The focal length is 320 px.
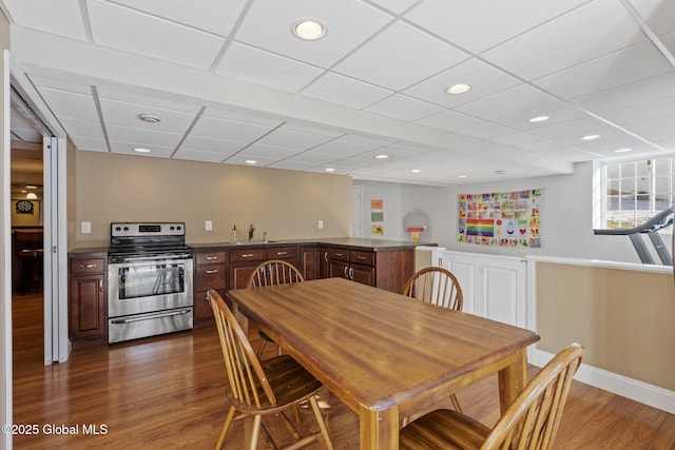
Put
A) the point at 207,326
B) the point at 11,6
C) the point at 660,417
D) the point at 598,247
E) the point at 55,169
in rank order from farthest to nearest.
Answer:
the point at 598,247 > the point at 207,326 > the point at 55,169 > the point at 660,417 > the point at 11,6

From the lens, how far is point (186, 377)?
2541mm

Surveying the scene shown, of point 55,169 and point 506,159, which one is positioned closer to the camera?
point 55,169

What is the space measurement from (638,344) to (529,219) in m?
4.34

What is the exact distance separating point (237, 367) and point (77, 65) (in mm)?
1726

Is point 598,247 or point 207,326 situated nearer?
point 207,326

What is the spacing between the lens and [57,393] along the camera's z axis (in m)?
2.29

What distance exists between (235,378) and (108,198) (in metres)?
3.45

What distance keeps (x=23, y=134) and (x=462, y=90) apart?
4178mm

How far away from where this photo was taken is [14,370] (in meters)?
2.60

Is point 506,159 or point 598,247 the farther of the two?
point 598,247

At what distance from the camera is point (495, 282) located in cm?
304

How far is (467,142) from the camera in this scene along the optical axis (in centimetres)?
359

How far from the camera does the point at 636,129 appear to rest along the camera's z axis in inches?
130

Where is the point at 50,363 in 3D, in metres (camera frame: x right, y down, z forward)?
(-2.45, 1.18, 2.76)

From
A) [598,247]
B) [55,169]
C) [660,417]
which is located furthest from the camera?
[598,247]

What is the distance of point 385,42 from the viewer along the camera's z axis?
169 centimetres

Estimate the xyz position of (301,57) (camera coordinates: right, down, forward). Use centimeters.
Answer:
(-21, -95, 184)

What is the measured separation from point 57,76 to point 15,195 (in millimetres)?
6887

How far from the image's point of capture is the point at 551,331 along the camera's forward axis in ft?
8.77

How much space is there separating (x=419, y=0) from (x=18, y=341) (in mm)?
4518

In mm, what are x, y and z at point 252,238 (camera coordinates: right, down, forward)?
(-1250, 202, 4766)

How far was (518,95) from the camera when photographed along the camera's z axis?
2.37m
